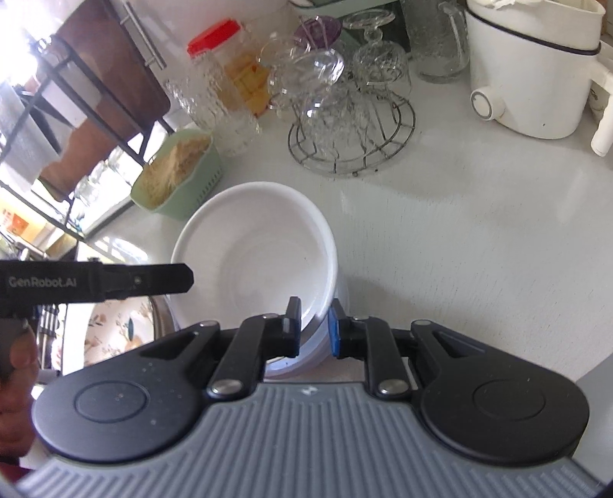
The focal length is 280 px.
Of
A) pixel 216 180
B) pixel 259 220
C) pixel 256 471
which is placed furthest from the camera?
pixel 216 180

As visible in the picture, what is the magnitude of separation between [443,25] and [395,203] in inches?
9.54

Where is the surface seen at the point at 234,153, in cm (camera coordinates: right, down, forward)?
(-11.4, -12.3, 39.9)

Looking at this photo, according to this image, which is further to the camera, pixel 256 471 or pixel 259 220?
pixel 259 220

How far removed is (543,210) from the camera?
20.9 cm

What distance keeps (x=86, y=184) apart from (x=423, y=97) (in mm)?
648

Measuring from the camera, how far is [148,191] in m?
0.366

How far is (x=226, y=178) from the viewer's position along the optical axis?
1.270ft

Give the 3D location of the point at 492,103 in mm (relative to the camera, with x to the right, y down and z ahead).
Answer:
(198, -144, 237)

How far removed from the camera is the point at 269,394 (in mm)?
53

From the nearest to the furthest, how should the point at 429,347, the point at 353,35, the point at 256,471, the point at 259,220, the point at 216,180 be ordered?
the point at 256,471, the point at 429,347, the point at 259,220, the point at 353,35, the point at 216,180

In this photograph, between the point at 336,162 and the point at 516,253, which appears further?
the point at 336,162

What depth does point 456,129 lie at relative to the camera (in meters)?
0.289

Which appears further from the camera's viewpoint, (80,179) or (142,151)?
(80,179)

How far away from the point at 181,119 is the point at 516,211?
1.983 ft

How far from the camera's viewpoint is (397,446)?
3.7cm

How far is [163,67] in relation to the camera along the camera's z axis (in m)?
0.363

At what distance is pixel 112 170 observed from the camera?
1.442ft

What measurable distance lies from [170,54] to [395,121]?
0.384 meters

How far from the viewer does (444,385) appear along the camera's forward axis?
5.2 cm

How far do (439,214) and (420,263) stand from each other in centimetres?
5.3

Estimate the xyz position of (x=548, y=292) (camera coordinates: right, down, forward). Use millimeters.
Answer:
(205, 50, 177)

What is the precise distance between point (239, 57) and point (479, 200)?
1.238 ft
